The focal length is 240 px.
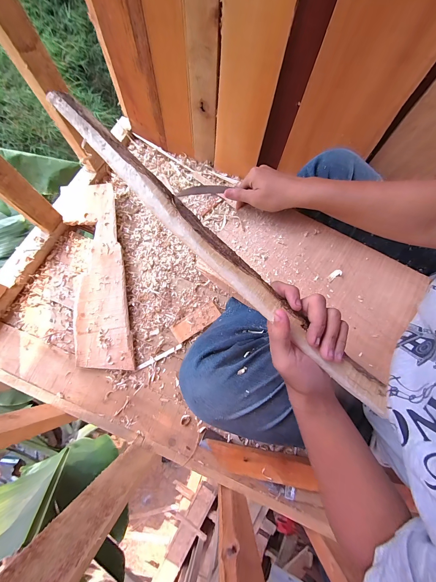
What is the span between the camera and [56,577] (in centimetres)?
20.5

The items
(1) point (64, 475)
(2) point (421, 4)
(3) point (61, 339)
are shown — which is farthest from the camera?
(1) point (64, 475)

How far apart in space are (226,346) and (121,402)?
340mm

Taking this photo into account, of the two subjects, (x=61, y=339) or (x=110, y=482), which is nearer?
(x=110, y=482)

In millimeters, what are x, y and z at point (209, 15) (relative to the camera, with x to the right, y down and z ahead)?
(-14, -449, 398)

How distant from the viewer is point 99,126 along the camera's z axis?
8.25 inches

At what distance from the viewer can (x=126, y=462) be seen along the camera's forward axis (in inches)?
16.53

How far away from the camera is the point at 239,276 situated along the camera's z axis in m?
0.228

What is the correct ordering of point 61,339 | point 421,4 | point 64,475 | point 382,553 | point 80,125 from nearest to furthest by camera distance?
1. point 80,125
2. point 382,553
3. point 421,4
4. point 61,339
5. point 64,475

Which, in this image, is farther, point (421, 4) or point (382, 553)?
point (421, 4)

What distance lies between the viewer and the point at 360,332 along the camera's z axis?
0.354 metres

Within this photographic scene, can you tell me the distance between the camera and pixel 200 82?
0.505 metres

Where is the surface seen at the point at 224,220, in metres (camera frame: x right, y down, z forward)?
(0.016, -0.187, 0.653)

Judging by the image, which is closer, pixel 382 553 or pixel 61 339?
pixel 382 553

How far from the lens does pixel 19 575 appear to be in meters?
0.195

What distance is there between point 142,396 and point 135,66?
0.710m

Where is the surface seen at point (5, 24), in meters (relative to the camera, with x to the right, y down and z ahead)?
(-0.328, -0.410, 0.376)

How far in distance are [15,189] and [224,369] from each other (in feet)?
1.744

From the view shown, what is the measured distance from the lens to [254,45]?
430mm

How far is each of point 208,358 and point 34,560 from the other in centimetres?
23.2

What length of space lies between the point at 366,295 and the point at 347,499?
262 mm

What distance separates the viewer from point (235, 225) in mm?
434

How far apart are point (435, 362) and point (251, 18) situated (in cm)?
56.4
